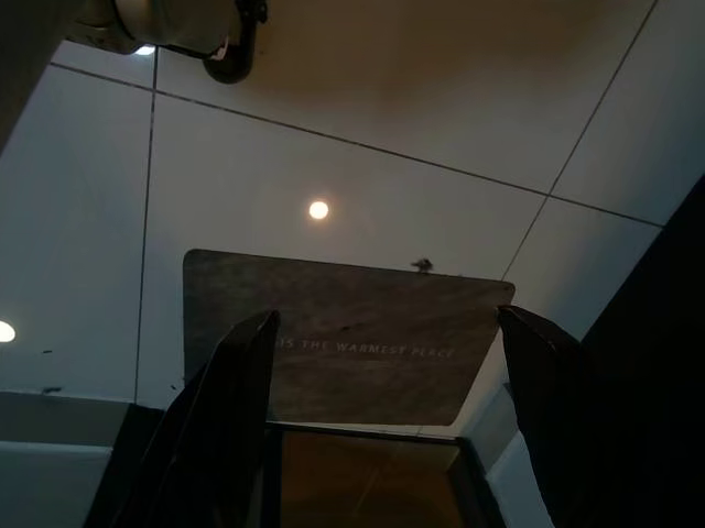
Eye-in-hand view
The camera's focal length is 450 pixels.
**Question:** Give an estimate of the distance between the spot at pixel (170, 463) and the spot at pixel (570, 129). (Unit: cm)
**Answer:** 71

**Question:** Tell me the distance between the camera and the spot at pixel (262, 146). (Unit: cm)
**Answer:** 61

**Question:** How far is the spot at pixel (449, 131) to the spot at pixel (229, 229)? (Unit: cm)
**Answer:** 35

**Question:** Depth reading at the spot at pixel (229, 229)? (Unit: cm)
**Answer:** 67

**Question:** Tell me if the spot at pixel (570, 129) is farther away than the spot at pixel (170, 463). Write 1 for yes and 0 for no.
**Answer:** 1

**Question:** What's the distance to the spot at pixel (179, 151) from the camera position? (Unit: cm)
**Answer:** 60

